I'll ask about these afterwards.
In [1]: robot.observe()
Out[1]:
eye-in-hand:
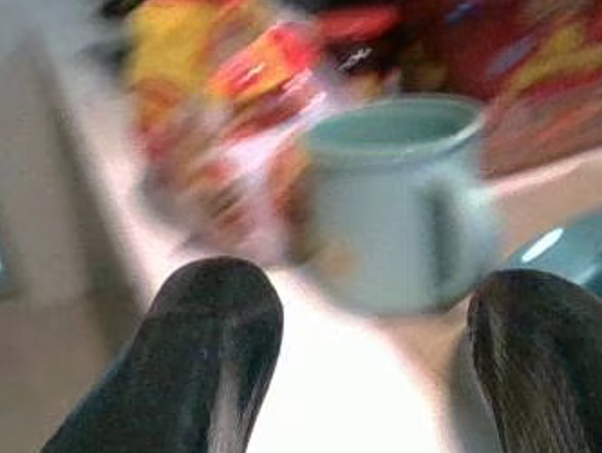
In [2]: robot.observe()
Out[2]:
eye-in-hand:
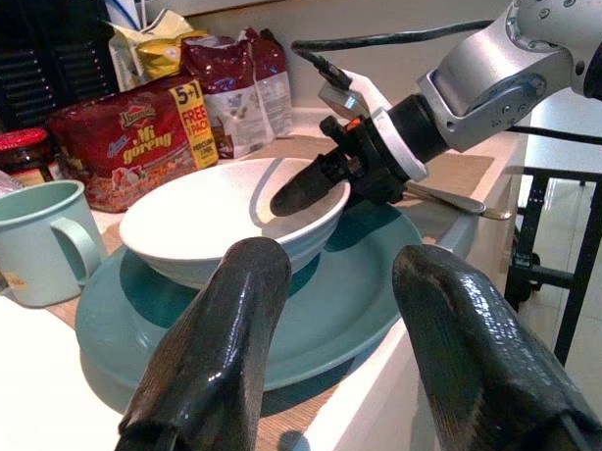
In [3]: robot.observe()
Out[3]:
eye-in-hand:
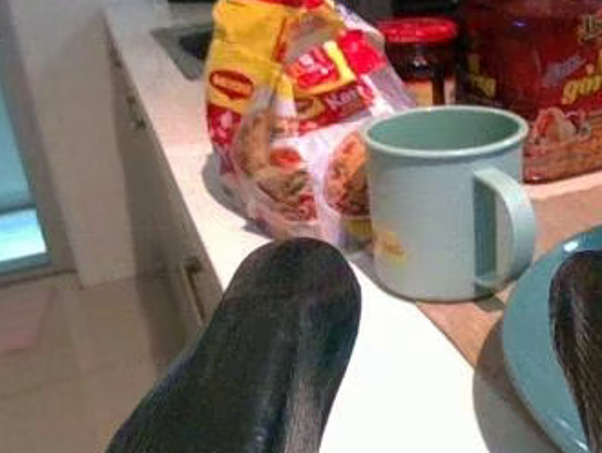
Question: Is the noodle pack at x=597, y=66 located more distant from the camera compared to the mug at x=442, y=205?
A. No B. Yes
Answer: B

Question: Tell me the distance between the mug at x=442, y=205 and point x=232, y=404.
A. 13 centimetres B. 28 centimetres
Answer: B

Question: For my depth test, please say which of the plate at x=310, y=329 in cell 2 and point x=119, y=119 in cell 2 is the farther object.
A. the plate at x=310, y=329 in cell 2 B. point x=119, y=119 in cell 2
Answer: B

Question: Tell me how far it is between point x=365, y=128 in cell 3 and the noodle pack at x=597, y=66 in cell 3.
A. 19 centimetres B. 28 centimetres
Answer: A

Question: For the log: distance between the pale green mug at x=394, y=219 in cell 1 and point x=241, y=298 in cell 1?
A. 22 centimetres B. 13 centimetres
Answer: A

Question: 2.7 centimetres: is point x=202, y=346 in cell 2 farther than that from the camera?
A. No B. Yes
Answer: B

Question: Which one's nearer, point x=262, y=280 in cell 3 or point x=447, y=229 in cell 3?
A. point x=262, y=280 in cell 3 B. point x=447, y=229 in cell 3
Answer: A

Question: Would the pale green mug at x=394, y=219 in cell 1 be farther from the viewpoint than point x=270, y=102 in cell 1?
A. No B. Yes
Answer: A

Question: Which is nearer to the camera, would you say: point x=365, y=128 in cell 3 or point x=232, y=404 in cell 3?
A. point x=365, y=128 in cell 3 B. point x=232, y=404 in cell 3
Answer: B

